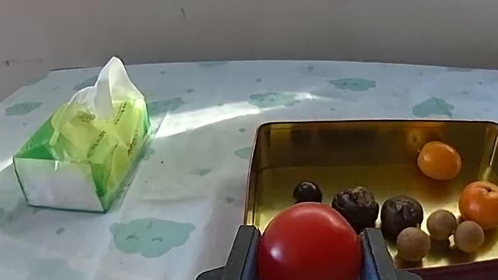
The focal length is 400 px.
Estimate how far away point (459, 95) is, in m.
0.54
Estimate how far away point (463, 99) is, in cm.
52.9
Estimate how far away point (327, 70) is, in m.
0.60
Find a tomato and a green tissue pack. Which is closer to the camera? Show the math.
Tomato: pixel (307, 246), depth ~ 10.5 cm
Green tissue pack: pixel (76, 164), depth ~ 29.0 cm
Depths: 10.5 < 29.0
Closer to the camera: tomato
